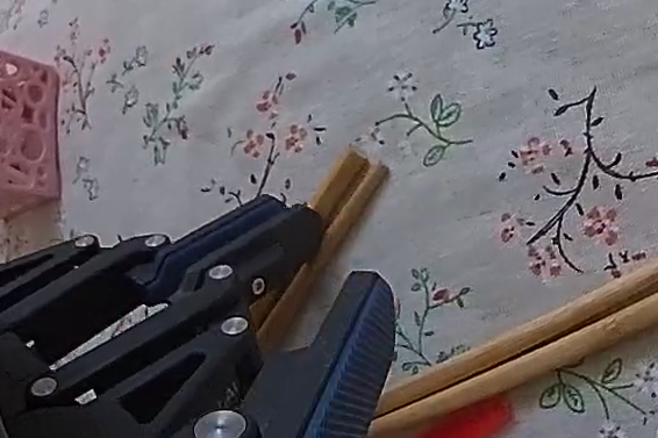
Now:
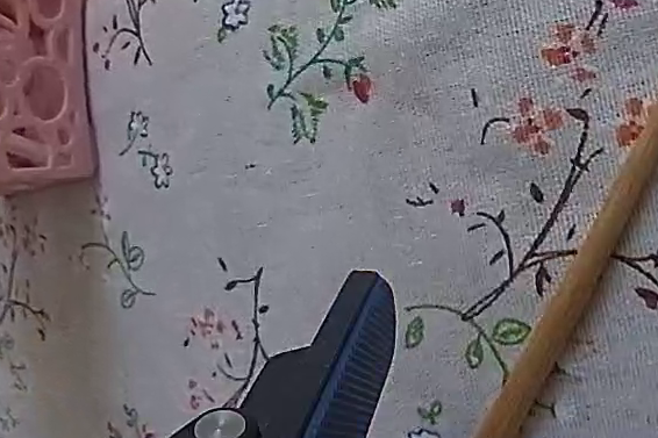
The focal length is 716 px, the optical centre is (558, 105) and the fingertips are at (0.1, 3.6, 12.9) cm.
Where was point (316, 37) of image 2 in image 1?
[166, 108]
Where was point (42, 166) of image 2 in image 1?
[28, 186]
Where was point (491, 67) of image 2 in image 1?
[236, 116]
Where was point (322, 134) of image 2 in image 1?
[167, 159]
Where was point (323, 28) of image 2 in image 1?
[169, 103]
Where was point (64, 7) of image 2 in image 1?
[44, 98]
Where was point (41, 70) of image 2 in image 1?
[29, 133]
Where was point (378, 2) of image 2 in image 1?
[192, 87]
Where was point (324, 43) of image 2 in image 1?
[169, 111]
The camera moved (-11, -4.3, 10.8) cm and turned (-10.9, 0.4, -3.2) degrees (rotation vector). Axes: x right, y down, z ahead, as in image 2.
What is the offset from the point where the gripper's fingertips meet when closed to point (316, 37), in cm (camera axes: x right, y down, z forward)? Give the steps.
Match in image 1: (166, 108)
Lens distortion: too large to triangulate
Estimated depth ≈ 15.3 cm
Right of the camera ≈ -5.4 cm
Down from the camera ≈ -1.5 cm
Offset = (right, down, depth) - fingertips = (-5.4, -1.5, 15.3) - (0.1, 3.6, 12.9) = (-5.5, -5.1, 2.4) cm
Between the fingers? no
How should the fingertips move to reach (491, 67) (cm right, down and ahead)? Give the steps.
Match in image 1: (236, 116)
Lens distortion: too large to triangulate
Estimated depth ≈ 14.1 cm
Right of the camera = (x - centre x) · depth / focal length = (491 - 558) · 14.1 / 716 = -1.3 cm
Down from the camera = (y - centre y) · depth / focal length = (67 - 105) · 14.1 / 716 = -0.7 cm
Offset = (right, down, depth) - fingertips = (-1.3, -0.7, 14.1) - (0.1, 3.6, 12.9) = (-1.4, -4.3, 1.2) cm
Between the fingers? no
